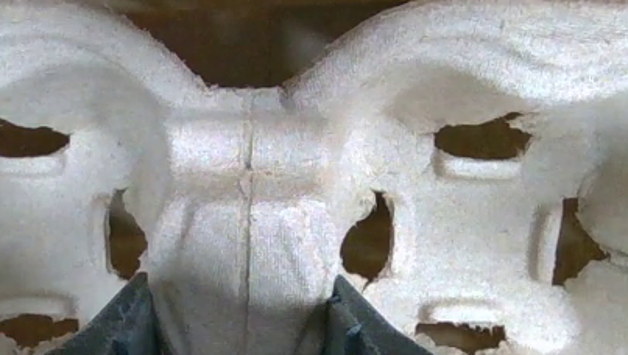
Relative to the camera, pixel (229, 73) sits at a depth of 6.1 inches.
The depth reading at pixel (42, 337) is 6.3 inches.
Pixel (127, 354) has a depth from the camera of 3.9 inches.
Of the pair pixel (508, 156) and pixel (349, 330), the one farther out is pixel (508, 156).
